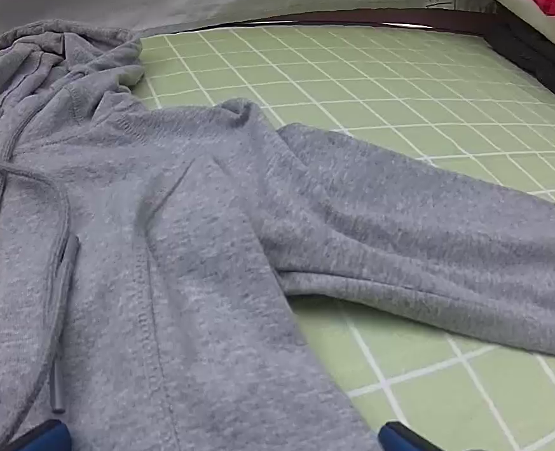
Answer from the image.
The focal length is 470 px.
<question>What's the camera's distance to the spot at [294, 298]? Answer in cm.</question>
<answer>19.6 centimetres.</answer>
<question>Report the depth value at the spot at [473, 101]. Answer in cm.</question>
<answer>40.5 centimetres.</answer>
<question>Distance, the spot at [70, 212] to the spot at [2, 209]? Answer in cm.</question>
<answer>4.4 centimetres.</answer>
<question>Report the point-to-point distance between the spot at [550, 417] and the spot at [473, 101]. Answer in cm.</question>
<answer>32.1 centimetres.</answer>
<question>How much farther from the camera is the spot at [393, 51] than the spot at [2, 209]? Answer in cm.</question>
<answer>28.2 centimetres.</answer>
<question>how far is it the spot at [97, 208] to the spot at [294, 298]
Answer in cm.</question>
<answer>10.3 centimetres.</answer>
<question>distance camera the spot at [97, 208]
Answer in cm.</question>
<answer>21.7 centimetres.</answer>
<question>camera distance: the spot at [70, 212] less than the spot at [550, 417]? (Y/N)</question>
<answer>N.</answer>
